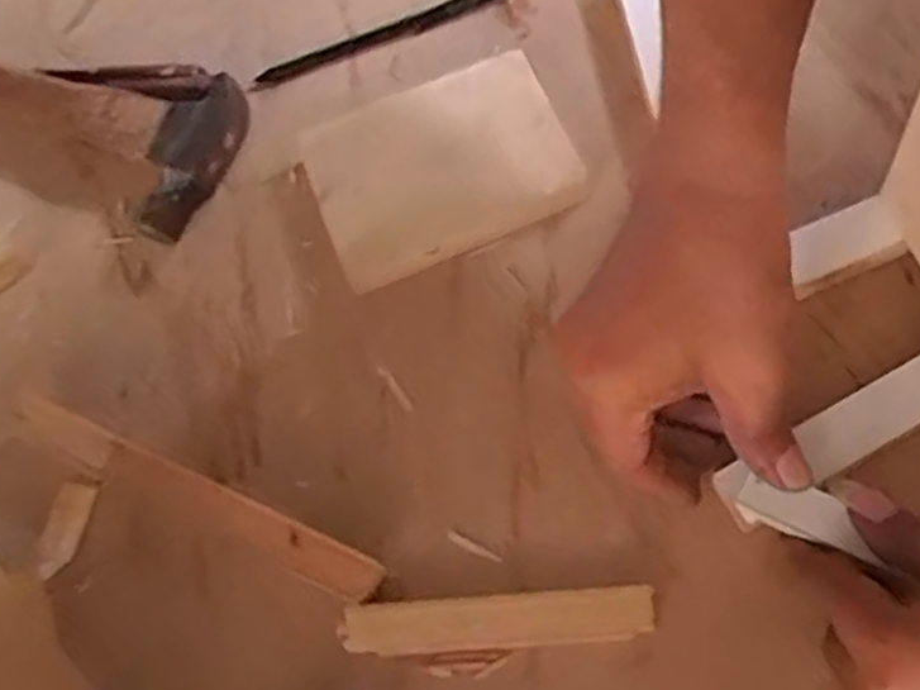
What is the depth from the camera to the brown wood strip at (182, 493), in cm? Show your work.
Edge pixels: (17, 410), (378, 587)
Physical size across the view ≈ 17.3 cm
Apparent size = √((378 - 17)² + (587 - 410)²) = 402 px
Focal length ≈ 930 px
Distance from the camera = focal length × physical size / apparent size = 930 × 17.3 / 402 = 40.0 cm
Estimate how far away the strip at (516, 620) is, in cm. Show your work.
Edge pixels: (337, 634), (655, 612)
Physical size across the view ≈ 12.9 cm
Apparent size = √((655 - 337)² + (634 - 612)²) = 319 px
Distance from the camera = focal length × physical size / apparent size = 930 × 12.9 / 319 = 37.6 cm
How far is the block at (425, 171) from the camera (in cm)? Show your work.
Edge pixels: (322, 217), (560, 120)
Physical size across the view ≈ 13.2 cm
Apparent size = √((560 - 322)² + (217 - 120)²) = 257 px
Distance from the camera = focal length × physical size / apparent size = 930 × 13.2 / 257 = 47.8 cm
